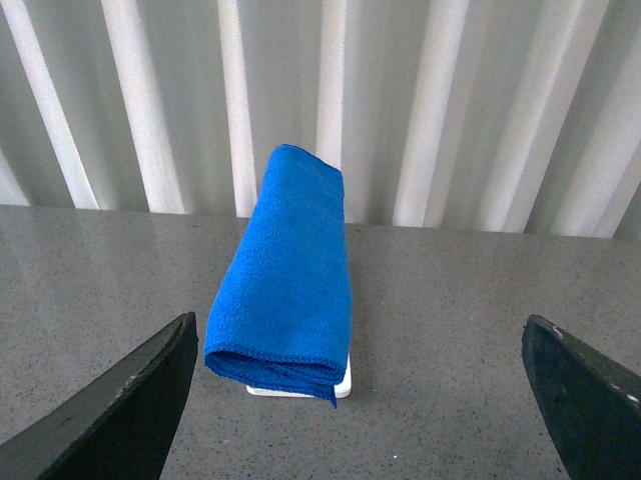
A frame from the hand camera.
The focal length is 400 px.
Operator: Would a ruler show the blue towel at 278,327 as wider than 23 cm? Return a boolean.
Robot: False
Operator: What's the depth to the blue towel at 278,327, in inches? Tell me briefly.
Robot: The blue towel at 278,327 is at a depth of 11 in.
